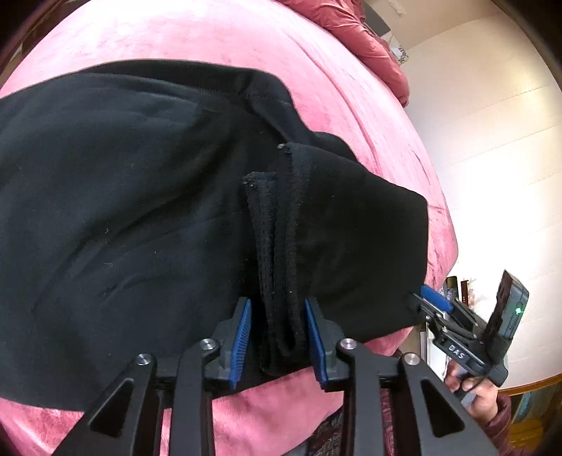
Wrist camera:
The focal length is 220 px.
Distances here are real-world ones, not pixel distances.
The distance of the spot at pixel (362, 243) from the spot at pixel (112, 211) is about 7 in.
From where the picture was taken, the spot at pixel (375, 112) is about 17 in away.
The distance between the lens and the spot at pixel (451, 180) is 53 in.
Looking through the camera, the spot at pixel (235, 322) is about 4 in away.
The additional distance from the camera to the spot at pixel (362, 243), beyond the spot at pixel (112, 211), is 3 in.
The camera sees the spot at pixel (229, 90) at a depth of 6 in.
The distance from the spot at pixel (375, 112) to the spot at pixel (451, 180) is 61 in.
